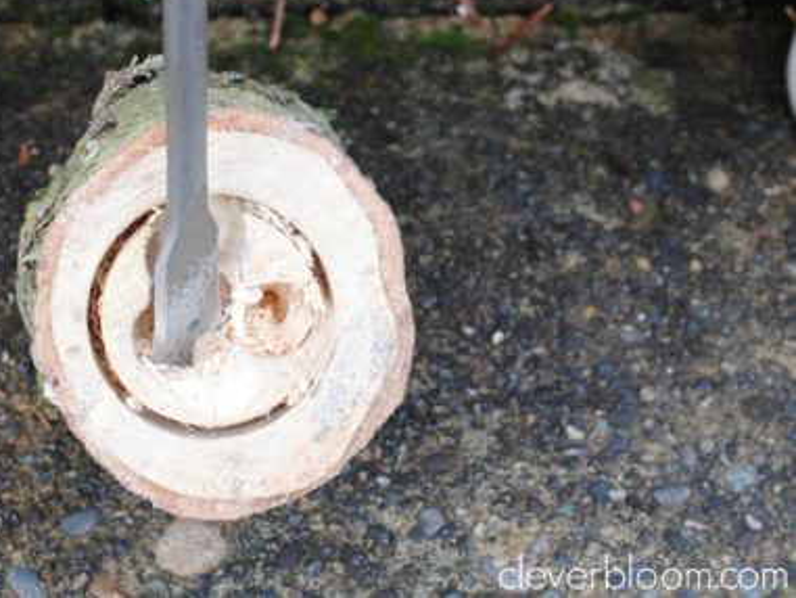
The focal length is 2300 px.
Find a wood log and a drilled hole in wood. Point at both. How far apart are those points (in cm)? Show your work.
Wood log: pixel (272, 293), depth: about 53.7 cm
Drilled hole in wood: pixel (245, 335), depth: about 53.2 cm
Gap in the image plane: about 1.1 cm
Depth gap = 53.7 - 53.2 = 0.5 cm
Straight-line distance = sqrt(gap in the image plane^2 + depth gap^2) = sqrt(1.1^2 + 0.5^2) = 1.2 cm
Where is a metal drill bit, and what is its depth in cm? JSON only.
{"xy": [186, 132], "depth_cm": 46.4}
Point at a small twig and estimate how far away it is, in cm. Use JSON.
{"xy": [278, 17], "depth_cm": 65.3}
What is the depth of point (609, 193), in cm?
61.3
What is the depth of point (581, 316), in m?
0.588
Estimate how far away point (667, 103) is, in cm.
63.5
